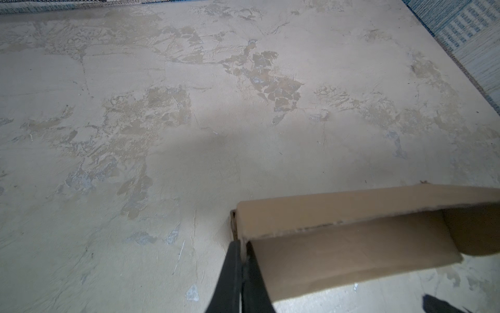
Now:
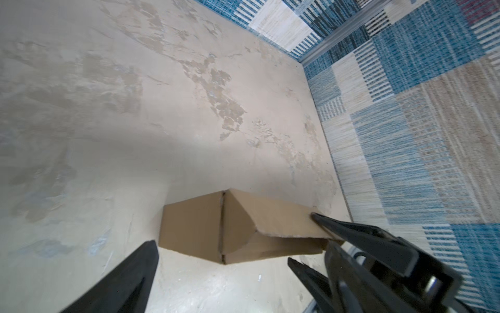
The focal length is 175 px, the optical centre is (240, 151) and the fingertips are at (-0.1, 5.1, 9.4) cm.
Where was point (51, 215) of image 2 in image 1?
[141, 214]
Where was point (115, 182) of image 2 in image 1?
[179, 184]
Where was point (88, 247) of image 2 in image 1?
[166, 238]
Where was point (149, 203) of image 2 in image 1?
[208, 199]
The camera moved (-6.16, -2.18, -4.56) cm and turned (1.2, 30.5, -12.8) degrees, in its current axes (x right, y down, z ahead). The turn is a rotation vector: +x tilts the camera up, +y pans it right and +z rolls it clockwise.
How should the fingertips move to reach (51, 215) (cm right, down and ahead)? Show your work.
In image 1: (141, 214)
Lens distortion: small
With the camera's turn undone = (141, 214) rotated by (-1.2, -30.5, 12.8) degrees = (-95, 212)
Disparity in x = -95 - 51 = -146 px
Pixels from centre = -95 - 240 = -335 px
Depth = (focal length * move right - pixels from centre * move ahead) / disparity = (175 * (-6.16) - (-335) * (-4.56)) / (-146) = (-1078 - 1527.6) / (-146) = -2605.6 / (-146) = 17.8 cm
Right of the camera ~ -19.3 cm
Down from the camera ~ 6.2 cm
From the fingertips = (right, down, depth) - fingertips = (-19.3, 6.2, 17.8) - (-0.1, 5.1, 9.4) = (-19.2, 1.1, 8.4) cm
Between the fingers? no
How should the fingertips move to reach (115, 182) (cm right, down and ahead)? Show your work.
In image 1: (179, 184)
Lens distortion: small
With the camera's turn undone = (179, 184) rotated by (-1.2, -30.5, 12.8) degrees = (22, 169)
Disparity in x = 22 - 115 = -93 px
Pixels from centre = 22 - 240 = -218 px
Depth = (focal length * move right - pixels from centre * move ahead) / disparity = (175 * (-6.16) - (-218) * (-4.56)) / (-93) = (-1078 - 994.08) / (-93) = -2072.08 / (-93) = 22.3 cm
Right of the camera ~ -15.8 cm
Down from the camera ~ 3.8 cm
From the fingertips = (right, down, depth) - fingertips = (-15.8, 3.8, 22.3) - (-0.1, 5.1, 9.4) = (-15.7, -1.3, 12.9) cm
Between the fingers? no
